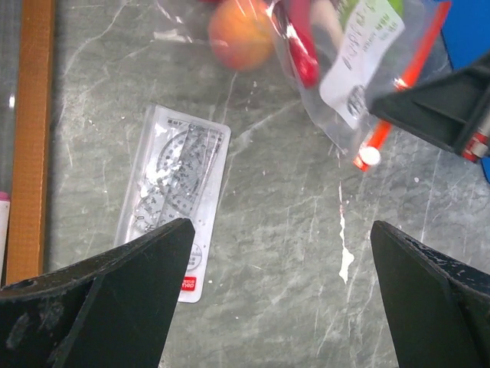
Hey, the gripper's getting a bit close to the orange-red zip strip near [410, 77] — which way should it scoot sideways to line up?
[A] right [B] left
[A] right
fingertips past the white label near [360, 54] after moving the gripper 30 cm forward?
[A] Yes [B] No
[A] Yes
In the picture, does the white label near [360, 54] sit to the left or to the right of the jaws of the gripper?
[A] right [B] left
[A] right
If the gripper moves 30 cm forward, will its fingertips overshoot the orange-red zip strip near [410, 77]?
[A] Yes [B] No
[A] Yes
